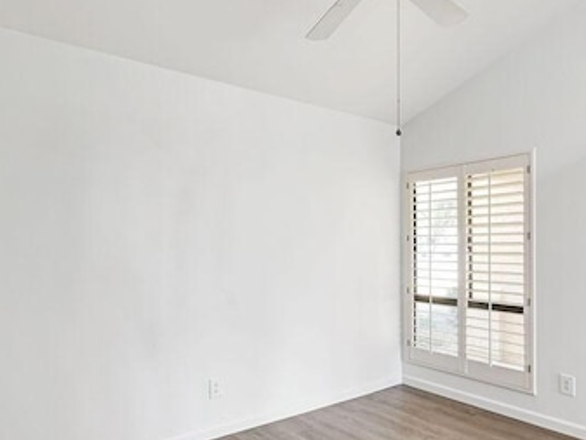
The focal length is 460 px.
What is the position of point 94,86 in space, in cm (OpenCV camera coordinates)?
(-118, -78, 278)

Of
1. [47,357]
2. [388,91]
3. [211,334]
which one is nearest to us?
[47,357]

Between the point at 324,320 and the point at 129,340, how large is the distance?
1605 millimetres

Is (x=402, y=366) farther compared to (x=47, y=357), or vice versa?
(x=402, y=366)

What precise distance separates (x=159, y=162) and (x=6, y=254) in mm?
1019

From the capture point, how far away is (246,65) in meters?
3.14

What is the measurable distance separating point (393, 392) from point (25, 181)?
3327 millimetres

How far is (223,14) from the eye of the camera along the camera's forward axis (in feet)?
8.83

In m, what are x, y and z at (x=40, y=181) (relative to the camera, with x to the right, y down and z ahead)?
(-1.40, -0.20, 2.57)

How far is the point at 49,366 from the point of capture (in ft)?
8.35

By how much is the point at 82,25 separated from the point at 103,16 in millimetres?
135

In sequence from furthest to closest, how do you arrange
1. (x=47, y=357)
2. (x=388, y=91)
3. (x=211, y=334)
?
1. (x=388, y=91)
2. (x=211, y=334)
3. (x=47, y=357)

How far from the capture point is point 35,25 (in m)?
2.54

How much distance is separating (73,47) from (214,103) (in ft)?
2.99

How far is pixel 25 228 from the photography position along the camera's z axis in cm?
251

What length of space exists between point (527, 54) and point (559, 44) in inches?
8.5

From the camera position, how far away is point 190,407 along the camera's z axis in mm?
3032

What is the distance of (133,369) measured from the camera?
2820 mm

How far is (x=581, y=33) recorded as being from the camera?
3119mm

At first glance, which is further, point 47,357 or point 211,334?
point 211,334

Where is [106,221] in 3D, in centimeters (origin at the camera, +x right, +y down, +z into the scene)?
(-112, 2, 277)

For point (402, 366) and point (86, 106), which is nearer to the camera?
point (86, 106)

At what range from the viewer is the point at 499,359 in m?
3.49
